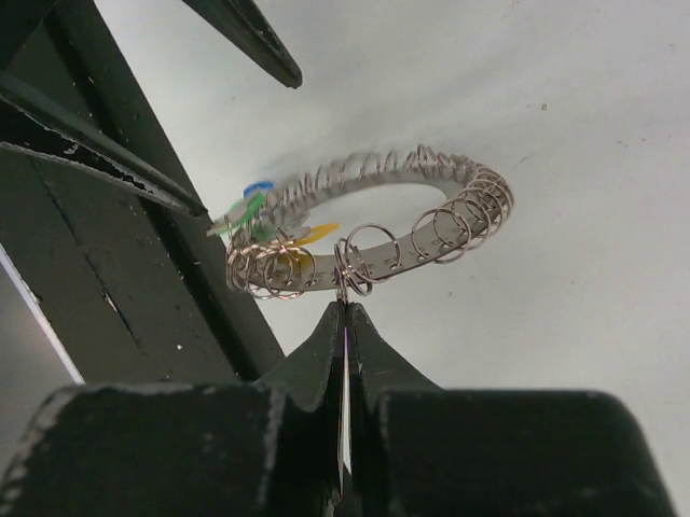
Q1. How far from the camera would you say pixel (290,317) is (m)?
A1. The depth is 0.328 m.

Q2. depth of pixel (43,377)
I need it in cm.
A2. 35.0 cm from the camera.

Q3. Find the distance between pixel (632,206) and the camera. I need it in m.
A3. Somewhere near 0.294 m.

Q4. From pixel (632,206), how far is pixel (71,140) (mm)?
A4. I'd say 329 mm.

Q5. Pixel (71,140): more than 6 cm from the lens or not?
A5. Yes.

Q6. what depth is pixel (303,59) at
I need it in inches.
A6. Looks like 11.5 in.

